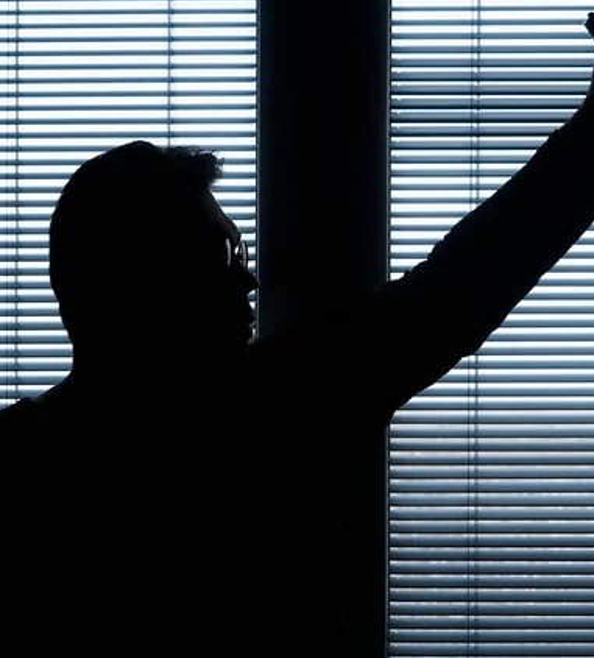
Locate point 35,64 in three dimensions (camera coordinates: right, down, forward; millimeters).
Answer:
(-465, -470, 1341)

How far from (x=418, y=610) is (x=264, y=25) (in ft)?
3.45

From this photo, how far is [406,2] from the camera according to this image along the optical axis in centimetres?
130

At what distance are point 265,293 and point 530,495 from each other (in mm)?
579

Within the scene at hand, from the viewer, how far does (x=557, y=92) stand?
127 centimetres

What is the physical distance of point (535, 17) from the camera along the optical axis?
1.28 m

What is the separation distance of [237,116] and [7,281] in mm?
507

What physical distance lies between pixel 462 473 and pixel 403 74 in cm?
70

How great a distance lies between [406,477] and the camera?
1287 mm

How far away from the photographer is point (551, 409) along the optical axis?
1.27 m

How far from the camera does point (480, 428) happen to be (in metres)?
1.30

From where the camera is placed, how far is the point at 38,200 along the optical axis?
135 centimetres

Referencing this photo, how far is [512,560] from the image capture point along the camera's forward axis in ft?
4.17

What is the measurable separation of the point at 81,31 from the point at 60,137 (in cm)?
20

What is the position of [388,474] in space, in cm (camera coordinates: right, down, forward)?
(16, 25, 130)

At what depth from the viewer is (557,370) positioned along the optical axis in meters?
1.29

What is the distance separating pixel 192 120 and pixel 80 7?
29 centimetres

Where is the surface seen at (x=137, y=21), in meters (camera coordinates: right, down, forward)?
(-0.28, -0.55, 1.33)
